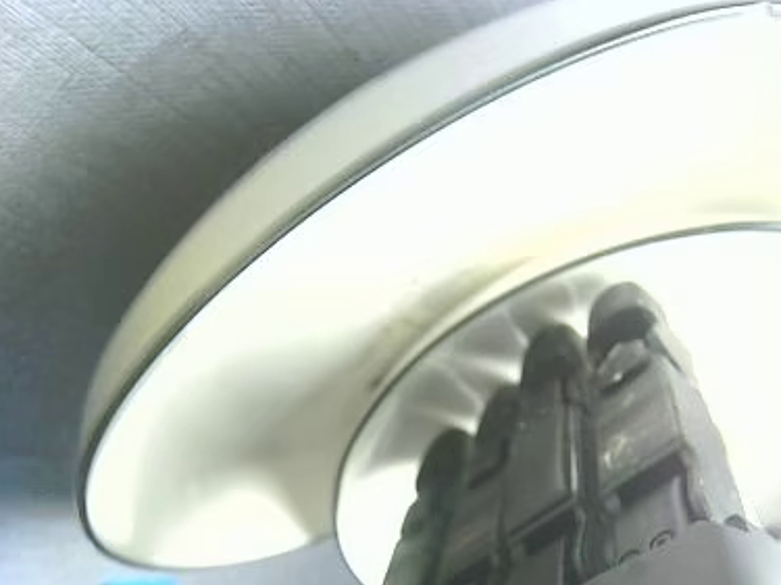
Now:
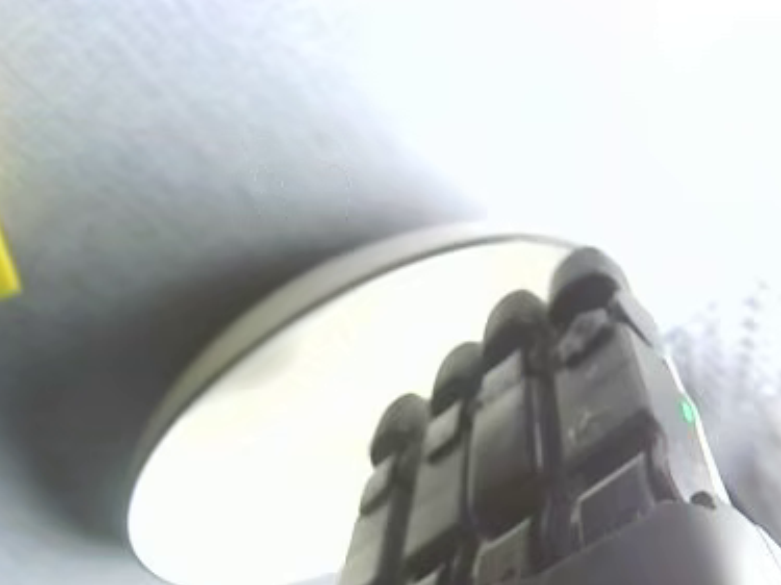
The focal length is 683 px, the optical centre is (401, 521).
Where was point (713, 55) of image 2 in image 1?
out of view
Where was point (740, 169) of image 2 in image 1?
out of view
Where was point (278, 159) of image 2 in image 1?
out of view
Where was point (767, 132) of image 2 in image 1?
out of view
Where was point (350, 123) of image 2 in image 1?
out of view
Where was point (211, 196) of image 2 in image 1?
out of view
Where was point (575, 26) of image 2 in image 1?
out of view
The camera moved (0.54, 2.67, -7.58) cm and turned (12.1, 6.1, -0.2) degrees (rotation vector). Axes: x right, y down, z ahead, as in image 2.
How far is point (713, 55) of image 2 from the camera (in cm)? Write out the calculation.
Match in image 1: out of view, so can't triangulate
Depth by eye ≈ 21.1 cm
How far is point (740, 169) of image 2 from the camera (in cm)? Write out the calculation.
Match in image 1: out of view, so can't triangulate
Depth by eye ≈ 27.4 cm
